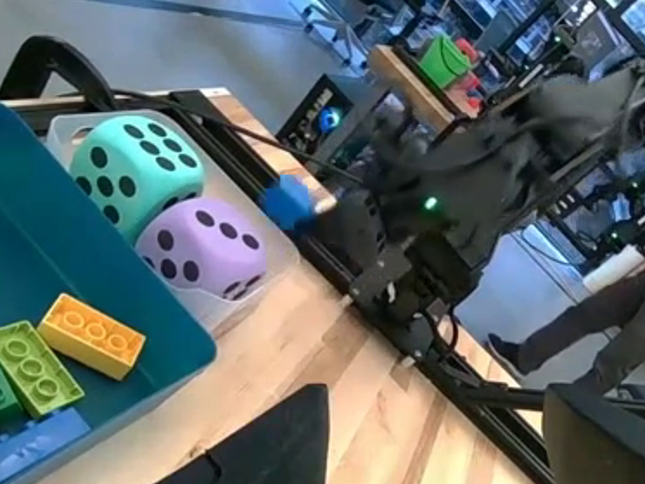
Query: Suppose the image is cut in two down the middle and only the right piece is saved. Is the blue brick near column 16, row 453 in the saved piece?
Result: no
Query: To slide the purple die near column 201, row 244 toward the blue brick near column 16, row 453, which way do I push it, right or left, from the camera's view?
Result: left
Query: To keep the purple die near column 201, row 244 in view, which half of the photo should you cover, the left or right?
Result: right
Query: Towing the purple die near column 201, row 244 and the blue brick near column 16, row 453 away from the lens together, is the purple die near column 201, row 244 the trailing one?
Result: no
